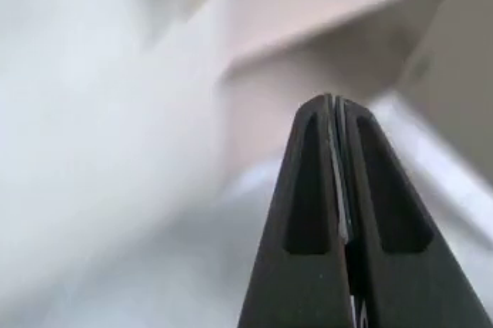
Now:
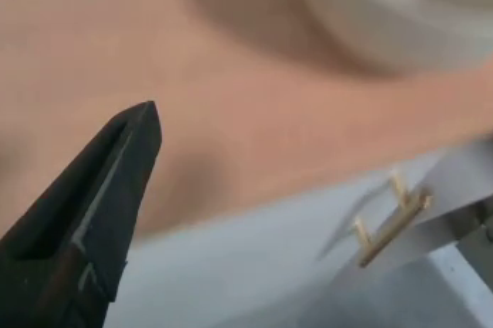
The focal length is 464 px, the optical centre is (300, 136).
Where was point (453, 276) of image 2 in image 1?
[414, 145]
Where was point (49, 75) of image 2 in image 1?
out of view
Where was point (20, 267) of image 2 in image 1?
on the gripper
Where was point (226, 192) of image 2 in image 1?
out of view
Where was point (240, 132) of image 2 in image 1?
out of view
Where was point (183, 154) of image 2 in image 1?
out of view
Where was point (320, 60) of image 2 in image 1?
out of view
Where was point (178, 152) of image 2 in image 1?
out of view
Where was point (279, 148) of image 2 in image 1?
out of view
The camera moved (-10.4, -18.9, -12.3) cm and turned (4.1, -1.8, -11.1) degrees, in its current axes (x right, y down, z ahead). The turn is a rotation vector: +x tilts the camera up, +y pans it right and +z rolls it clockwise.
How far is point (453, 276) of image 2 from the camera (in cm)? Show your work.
Match in image 1: (414, 145)
Lens distortion: small
Without the rotation = (414, 145) rotated by (-4.1, 1.8, 11.1) degrees = (423, 202)
Parallax in y = 202 - 276 = -74 px
Pixels from centre = 202 - 136 = 66 px
Depth = (focal length * move down - pixels from centre * move ahead) / parallax = (464 * (-18.9) - 66 * (-12.3)) / (-74) = (-8769.6 - (-811.8)) / (-74) = -7957.8 / (-74) = 107.5 cm
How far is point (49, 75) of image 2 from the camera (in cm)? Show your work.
Match in image 1: out of view, so can't triangulate
Estimated depth ≈ 23.8 cm
